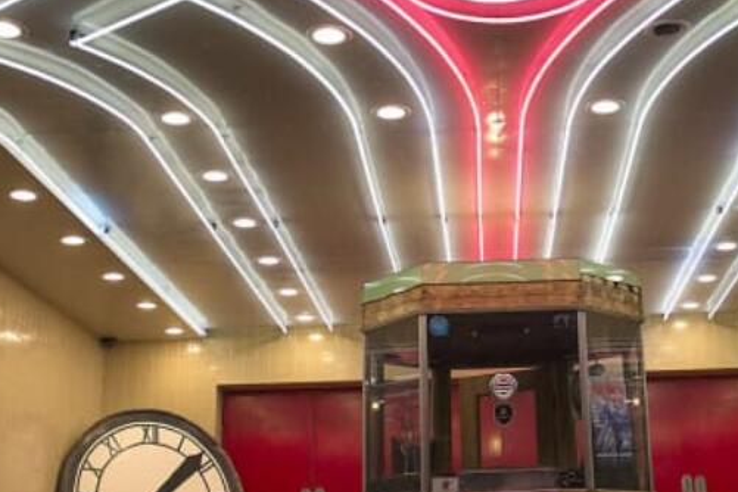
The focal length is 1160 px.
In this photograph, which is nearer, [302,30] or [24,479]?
[302,30]

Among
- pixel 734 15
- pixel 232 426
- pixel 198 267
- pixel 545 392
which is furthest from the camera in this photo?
pixel 232 426

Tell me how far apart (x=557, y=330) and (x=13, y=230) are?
4.01 m

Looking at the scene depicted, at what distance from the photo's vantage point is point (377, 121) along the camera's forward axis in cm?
640

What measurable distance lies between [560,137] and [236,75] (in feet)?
6.41

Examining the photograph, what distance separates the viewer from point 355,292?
401 inches

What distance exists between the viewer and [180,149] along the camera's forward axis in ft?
22.4

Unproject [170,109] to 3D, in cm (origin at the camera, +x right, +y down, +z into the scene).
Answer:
(-103, -72, 622)

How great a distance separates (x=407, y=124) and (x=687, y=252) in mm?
3471

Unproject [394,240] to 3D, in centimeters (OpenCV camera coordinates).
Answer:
(19, -4, 863)

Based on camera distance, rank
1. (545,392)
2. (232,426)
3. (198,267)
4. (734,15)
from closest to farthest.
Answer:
(734,15) → (545,392) → (198,267) → (232,426)

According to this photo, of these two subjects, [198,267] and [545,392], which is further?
[198,267]

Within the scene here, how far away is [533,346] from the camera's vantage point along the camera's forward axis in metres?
6.04

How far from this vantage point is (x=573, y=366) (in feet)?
19.5

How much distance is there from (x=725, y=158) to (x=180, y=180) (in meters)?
3.33

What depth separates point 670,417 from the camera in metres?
11.1

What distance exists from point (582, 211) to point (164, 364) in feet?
16.8

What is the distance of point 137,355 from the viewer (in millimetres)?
11586

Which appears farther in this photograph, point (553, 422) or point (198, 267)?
point (198, 267)

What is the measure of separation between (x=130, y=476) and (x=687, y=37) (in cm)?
697

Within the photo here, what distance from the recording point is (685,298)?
34.2 feet

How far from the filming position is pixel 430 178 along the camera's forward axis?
24.0ft

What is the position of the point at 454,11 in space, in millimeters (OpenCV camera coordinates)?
(383, -1053, 5158)
